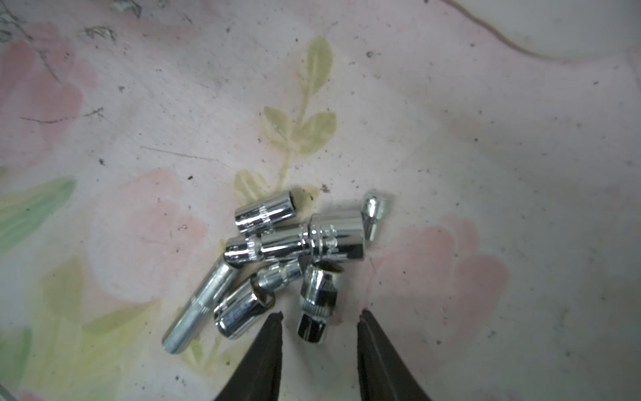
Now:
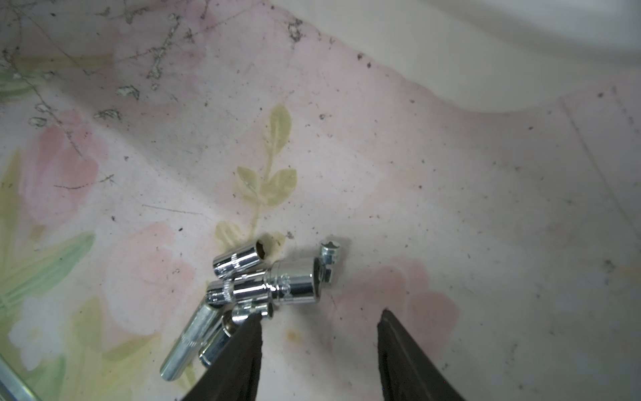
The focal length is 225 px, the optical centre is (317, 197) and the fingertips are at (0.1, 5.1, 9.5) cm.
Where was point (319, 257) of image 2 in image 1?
[364, 212]
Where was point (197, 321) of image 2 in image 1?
[212, 283]
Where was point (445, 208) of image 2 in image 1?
[502, 164]
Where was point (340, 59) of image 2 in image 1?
out of view
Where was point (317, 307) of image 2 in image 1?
[354, 270]
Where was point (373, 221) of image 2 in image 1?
[422, 175]
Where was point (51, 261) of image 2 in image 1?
[15, 212]
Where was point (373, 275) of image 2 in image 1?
[419, 235]
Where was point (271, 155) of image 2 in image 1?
[306, 96]
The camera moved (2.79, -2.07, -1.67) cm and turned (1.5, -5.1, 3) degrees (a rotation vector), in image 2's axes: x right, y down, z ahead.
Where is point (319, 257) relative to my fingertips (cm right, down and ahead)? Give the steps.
Same point in image 1: (364, 212)
Lens distortion: small
Without the rotation = (364, 212) rotated by (-1.5, 5.1, -3) degrees = (386, 215)
Disparity in x = 386 − 319 = 67 px
Pixels from centre = 386 − 317 = 69 px
Depth = (focal length × move right − pixels from centre × move ahead) / disparity = (225 × 2.79 − 69 × (-1.67)) / 67 = (627.75 − (-115.23)) / 67 = 742.98 / 67 = 11.1 cm
Right of the camera ≈ 0.1 cm
Down from the camera ≈ 2.7 cm
Offset = (right, down, depth) − fingertips = (0.1, 2.7, 11.1) − (0.1, 5.1, 9.5) = (0.0, -2.4, 1.6) cm
Between the fingers? no
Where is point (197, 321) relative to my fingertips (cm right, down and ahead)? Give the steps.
Same point in image 1: (212, 283)
Lens distortion: small
Without the rotation = (212, 283) rotated by (-1.5, 5.1, -3) degrees = (239, 291)
Disparity in x = 239 − 197 = 42 px
Pixels from centre = 239 − 317 = -78 px
Depth = (focal length × move right − pixels from centre × move ahead) / disparity = (225 × 2.79 − (-78) × (-1.67)) / 42 = (627.75 − 130.26) / 42 = 497.49 / 42 = 11.8 cm
Right of the camera ≈ -6.3 cm
Down from the camera ≈ 6.0 cm
Offset = (right, down, depth) − fingertips = (-6.3, 6.0, 11.8) − (0.1, 5.1, 9.5) = (-6.4, 0.9, 2.3) cm
Between the fingers? no
